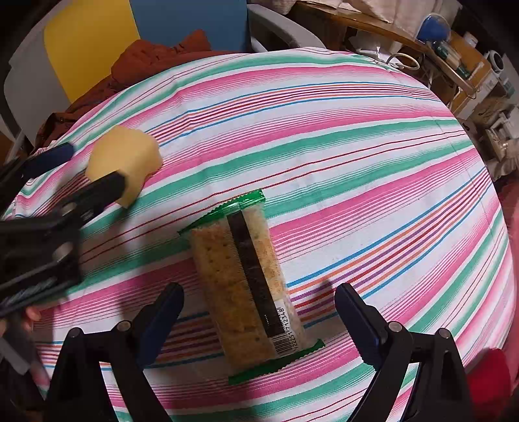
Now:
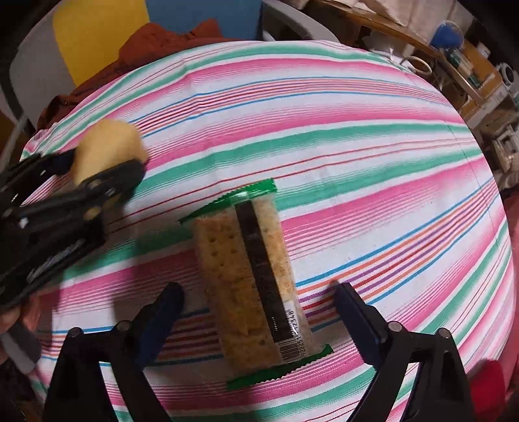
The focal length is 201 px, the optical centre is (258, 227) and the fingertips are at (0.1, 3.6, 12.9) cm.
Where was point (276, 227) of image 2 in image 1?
[265, 233]
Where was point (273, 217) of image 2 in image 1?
[262, 225]
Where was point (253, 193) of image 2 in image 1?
[243, 203]
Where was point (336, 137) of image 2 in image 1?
[322, 144]
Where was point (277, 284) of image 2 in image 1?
[268, 285]
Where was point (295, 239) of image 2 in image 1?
[284, 243]
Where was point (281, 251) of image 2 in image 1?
[270, 255]
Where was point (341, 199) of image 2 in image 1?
[327, 203]
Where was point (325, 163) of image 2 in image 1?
[311, 170]
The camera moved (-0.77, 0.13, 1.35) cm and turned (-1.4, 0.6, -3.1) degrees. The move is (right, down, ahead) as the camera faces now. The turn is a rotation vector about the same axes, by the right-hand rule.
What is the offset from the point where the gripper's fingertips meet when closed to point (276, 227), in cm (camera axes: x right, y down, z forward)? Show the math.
Same point in image 1: (265, 233)
Lens distortion: small
With the camera's turn undone = (265, 233) rotated by (1.4, -0.6, 3.1) degrees = (263, 228)
Parallax in x = 263 - 276 = -13 px
Pixels from centre = 263 - 258 = 5 px
Depth = (focal length * move right - pixels from centre * move ahead) / parallax = (201 * (-0.77) - 5 * 1.35) / (-13) = (-154.77 - 6.75) / (-13) = -161.52 / (-13) = 12.4 cm
Right of the camera = (x - centre x) * depth / focal length = (276 - 258) * 12.4 / 201 = 1.1 cm
Down from the camera = (y - centre y) * depth / focal length = (227 - 227) * 12.4 / 201 = 0.0 cm
From the fingertips = (right, down, depth) - fingertips = (1.1, 0.0, 12.4) - (0.1, 3.6, 12.9) = (1.0, -3.6, -0.5) cm
Between the fingers? no
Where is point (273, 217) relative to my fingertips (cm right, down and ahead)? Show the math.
Same point in image 1: (262, 225)
Lens distortion: small
With the camera's turn undone = (262, 225) rotated by (1.4, -0.6, 3.1) degrees = (260, 220)
Parallax in x = 260 - 273 = -13 px
Pixels from centre = 260 - 258 = 2 px
Depth = (focal length * move right - pixels from centre * move ahead) / parallax = (201 * (-0.77) - 2 * 1.35) / (-13) = (-154.77 - 2.7) / (-13) = -157.47 / (-13) = 12.1 cm
Right of the camera = (x - centre x) * depth / focal length = (273 - 258) * 12.1 / 201 = 0.9 cm
Down from the camera = (y - centre y) * depth / focal length = (217 - 227) * 12.1 / 201 = -0.6 cm
From the fingertips = (right, down, depth) - fingertips = (0.9, -0.6, 12.1) - (0.1, 3.6, 12.9) = (0.8, -4.2, -0.8) cm
Between the fingers? no
